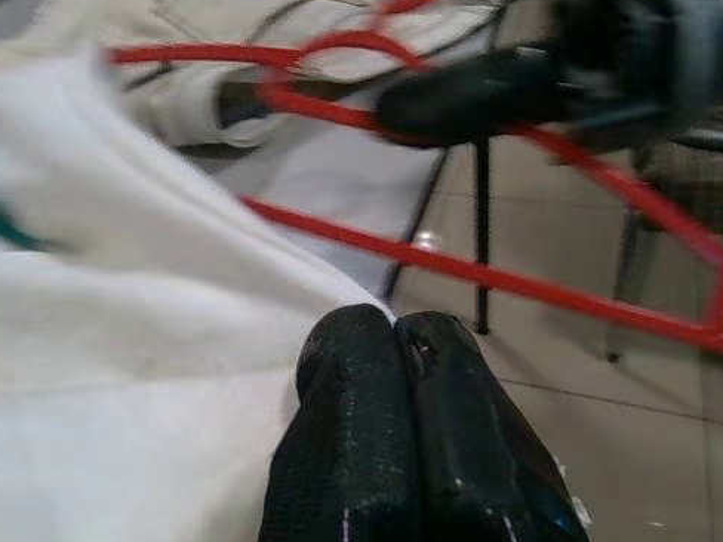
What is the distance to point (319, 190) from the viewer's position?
14.09 inches

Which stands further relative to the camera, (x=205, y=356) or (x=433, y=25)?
(x=433, y=25)

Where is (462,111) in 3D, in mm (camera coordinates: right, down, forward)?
(38, -60, 230)

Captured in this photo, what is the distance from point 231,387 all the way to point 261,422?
0.040ft

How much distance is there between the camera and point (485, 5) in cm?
50.6

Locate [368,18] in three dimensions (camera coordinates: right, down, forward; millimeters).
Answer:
(5, -209, 500)

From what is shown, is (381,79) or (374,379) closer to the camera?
(374,379)

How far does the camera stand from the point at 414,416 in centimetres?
6.8

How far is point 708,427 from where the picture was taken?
0.955 meters

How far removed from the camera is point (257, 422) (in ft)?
0.338

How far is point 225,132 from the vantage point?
0.372 metres

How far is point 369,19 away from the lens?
499mm

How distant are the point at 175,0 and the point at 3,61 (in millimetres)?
182

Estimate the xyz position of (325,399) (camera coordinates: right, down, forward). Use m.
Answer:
(-0.004, 0.015, 0.068)

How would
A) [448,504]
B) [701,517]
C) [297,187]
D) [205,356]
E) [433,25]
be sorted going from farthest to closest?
1. [701,517]
2. [433,25]
3. [297,187]
4. [205,356]
5. [448,504]

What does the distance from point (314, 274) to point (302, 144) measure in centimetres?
29.5

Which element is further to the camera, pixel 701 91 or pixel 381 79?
pixel 381 79

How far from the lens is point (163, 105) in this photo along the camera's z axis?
14.71 inches

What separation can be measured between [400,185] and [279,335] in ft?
0.814

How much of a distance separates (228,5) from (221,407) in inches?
19.08

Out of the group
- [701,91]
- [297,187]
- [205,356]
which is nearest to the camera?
[205,356]

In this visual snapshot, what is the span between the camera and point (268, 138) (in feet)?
1.325
